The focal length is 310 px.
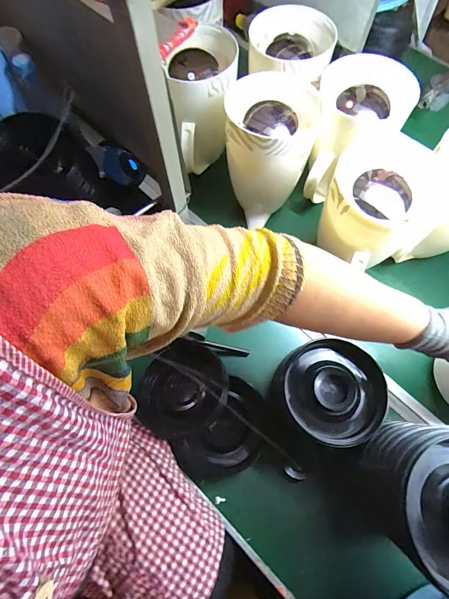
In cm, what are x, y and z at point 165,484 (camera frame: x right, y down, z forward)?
(-8.6, 27.1, 44.0)

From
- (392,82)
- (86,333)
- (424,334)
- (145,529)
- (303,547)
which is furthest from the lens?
(392,82)

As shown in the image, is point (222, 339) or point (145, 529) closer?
point (145, 529)

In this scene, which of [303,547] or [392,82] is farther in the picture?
[392,82]

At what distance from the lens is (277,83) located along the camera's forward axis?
1.841ft

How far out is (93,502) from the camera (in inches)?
11.53

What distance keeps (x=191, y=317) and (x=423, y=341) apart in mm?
265

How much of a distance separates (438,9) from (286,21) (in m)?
1.088

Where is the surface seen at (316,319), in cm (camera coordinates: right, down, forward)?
(10.6, 2.4, 34.9)

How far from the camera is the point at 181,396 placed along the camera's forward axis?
0.508 metres

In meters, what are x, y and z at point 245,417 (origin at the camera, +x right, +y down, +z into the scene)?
(0.036, 0.201, 0.511)

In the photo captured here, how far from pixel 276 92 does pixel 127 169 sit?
367mm

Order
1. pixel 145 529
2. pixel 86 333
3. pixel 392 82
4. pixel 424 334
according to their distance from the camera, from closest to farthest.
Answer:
pixel 86 333, pixel 424 334, pixel 145 529, pixel 392 82

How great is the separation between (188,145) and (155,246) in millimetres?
505

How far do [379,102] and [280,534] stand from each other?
773mm

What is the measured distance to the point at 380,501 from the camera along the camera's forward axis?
46.7 cm

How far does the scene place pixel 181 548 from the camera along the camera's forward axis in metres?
0.401

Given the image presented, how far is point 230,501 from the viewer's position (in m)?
0.482

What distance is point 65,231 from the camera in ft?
0.635

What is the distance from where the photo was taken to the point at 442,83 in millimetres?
778

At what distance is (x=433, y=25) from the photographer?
1264 millimetres

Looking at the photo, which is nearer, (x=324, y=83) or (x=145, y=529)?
(x=145, y=529)

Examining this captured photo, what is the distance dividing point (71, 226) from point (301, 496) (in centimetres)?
51.5
